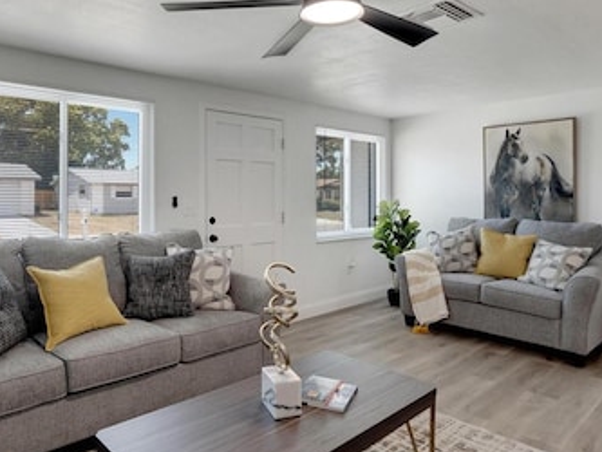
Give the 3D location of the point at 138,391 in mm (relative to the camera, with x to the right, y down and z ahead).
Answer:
(-870, 866, 2454)

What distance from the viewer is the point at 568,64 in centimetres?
355

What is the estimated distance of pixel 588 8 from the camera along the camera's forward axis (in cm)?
247

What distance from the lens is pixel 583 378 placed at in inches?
138

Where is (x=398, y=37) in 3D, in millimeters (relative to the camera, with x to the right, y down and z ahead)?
(439, -871, 2101)

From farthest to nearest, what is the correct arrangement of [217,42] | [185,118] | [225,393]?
[185,118] → [217,42] → [225,393]

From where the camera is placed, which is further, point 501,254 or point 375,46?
point 501,254

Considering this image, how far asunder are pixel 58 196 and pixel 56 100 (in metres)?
0.69

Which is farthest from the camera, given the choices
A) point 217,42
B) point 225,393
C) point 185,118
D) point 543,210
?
point 543,210

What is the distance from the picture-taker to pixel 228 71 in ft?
11.7

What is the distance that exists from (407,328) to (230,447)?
10.9 ft

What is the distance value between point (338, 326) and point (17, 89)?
3407 mm

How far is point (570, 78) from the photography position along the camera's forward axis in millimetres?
3990

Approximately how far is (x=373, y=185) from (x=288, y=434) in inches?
184

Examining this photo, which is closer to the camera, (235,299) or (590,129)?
(235,299)

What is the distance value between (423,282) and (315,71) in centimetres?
217

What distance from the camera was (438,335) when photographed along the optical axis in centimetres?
445

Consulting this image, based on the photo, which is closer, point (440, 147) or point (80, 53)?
point (80, 53)

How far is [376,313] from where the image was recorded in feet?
16.8

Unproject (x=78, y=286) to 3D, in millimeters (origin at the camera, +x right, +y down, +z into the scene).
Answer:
(-1258, 334, 2549)

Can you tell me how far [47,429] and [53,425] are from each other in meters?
0.03

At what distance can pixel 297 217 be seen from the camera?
4.89 m

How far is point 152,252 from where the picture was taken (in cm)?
315
